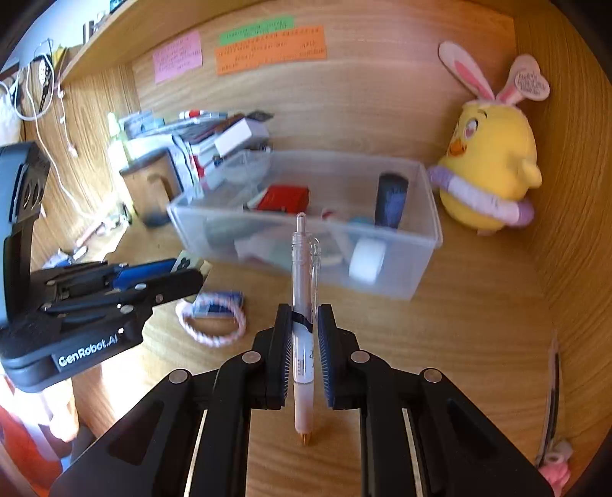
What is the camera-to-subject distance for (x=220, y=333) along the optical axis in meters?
0.193

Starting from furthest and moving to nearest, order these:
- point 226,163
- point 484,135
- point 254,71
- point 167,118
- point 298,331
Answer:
point 167,118
point 254,71
point 226,163
point 484,135
point 298,331

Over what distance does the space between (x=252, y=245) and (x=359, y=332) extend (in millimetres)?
125

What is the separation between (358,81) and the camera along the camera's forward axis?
0.291m

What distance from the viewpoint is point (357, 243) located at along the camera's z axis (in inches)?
6.87

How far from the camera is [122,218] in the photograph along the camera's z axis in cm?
37.8

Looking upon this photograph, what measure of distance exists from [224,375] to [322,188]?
0.295 metres

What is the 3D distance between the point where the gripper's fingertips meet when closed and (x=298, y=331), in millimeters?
14

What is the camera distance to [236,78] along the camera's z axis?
0.336 m

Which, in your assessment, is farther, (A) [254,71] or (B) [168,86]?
(B) [168,86]

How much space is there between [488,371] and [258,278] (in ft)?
0.778

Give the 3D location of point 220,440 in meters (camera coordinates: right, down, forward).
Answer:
(-0.019, 0.044, 0.041)

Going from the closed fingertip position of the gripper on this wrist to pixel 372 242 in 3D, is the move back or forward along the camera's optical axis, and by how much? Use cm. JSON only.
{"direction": "forward", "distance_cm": 3.9}

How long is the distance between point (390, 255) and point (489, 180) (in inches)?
6.19

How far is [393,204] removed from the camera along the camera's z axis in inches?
7.37

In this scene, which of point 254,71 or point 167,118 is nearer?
point 254,71

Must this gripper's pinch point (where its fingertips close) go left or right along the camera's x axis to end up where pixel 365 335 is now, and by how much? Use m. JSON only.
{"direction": "right", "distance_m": 0.051}

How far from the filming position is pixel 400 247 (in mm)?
162

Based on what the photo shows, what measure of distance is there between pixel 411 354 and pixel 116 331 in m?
0.192

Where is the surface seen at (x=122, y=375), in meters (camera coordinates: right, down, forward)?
(-0.173, 0.117, 0.156)

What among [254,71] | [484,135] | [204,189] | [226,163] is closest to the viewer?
[484,135]

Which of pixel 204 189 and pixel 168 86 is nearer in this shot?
pixel 204 189

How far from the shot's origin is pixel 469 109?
0.197 metres

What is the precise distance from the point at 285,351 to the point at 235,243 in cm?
16.3

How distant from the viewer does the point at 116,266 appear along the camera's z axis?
132 millimetres

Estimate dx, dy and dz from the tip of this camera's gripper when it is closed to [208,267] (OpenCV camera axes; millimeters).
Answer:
(-71, -26, 39)

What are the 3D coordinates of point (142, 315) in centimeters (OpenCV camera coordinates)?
(-7.7, 3.0, 9.3)
